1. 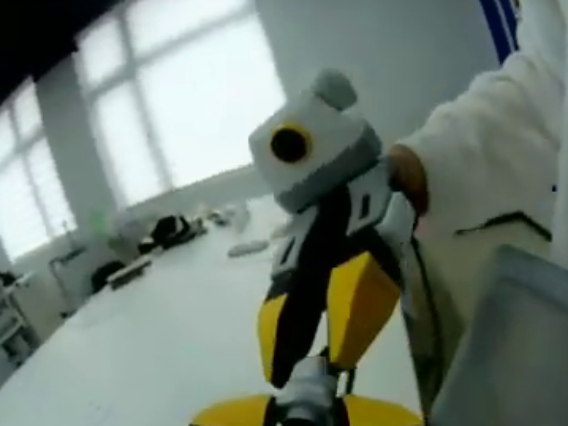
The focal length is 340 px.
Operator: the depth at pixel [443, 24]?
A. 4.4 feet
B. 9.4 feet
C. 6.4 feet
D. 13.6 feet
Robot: C
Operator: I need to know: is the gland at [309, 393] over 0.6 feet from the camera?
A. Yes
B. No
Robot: B
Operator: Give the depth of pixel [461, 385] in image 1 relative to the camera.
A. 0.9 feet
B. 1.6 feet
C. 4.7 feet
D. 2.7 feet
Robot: A
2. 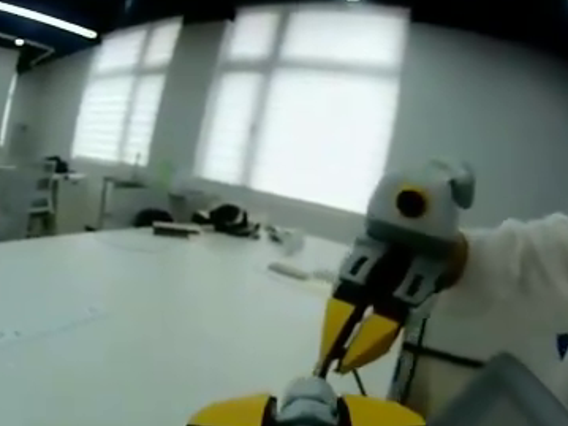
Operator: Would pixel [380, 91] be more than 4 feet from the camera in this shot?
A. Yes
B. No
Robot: A
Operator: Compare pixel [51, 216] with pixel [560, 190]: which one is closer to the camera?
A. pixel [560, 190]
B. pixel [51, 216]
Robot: A
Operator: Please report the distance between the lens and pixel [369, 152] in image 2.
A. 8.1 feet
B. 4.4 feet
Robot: A
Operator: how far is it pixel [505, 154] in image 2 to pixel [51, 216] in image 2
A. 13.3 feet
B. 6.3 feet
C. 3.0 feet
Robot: A
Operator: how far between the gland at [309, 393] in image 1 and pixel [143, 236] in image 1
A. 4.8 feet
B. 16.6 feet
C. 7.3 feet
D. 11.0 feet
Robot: C
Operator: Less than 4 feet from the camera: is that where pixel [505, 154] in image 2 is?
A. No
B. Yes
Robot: A
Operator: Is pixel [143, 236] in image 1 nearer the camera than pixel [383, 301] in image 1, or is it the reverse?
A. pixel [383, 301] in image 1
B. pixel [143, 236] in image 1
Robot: A
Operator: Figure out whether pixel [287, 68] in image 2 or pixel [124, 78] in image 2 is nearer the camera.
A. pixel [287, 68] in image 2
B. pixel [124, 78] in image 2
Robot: A
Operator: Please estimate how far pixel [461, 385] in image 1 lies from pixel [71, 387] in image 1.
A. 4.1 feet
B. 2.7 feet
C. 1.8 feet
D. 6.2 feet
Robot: B
